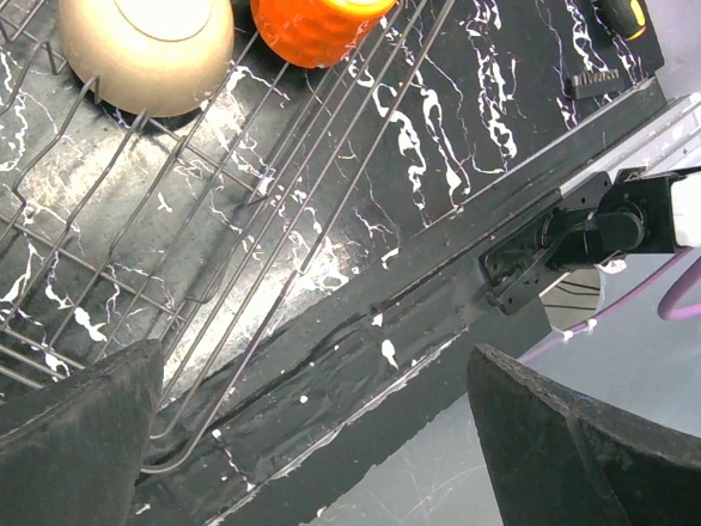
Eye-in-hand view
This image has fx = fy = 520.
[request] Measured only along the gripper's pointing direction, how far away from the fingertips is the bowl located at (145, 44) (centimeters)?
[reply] Estimated 22.2 cm.
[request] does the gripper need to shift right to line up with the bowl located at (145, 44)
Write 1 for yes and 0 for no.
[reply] 0
